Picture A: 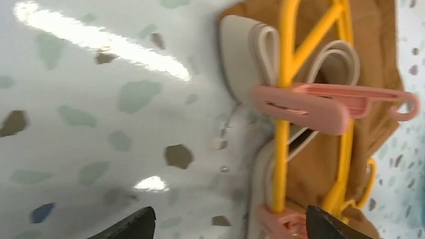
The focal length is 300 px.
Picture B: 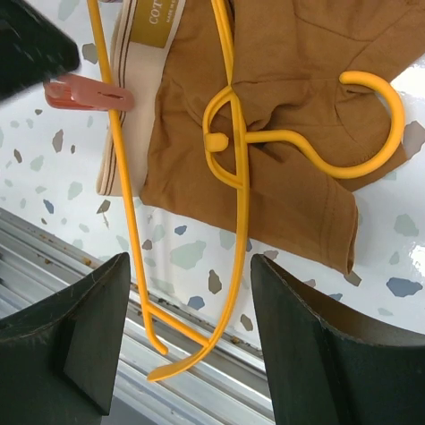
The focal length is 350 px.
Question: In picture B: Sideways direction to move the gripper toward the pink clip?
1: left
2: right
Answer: 1

